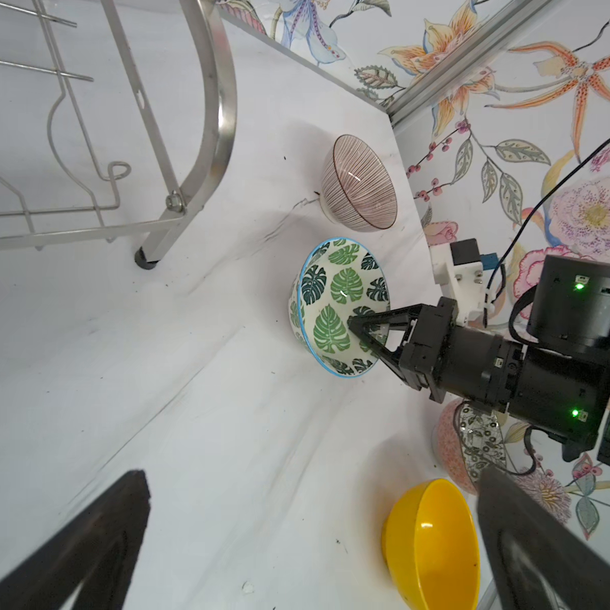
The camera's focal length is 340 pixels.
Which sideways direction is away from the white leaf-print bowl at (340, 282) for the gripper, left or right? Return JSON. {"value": "left"}
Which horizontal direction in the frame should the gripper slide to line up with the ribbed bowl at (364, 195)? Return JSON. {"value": "right"}
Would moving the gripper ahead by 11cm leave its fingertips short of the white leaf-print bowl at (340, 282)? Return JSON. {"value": true}
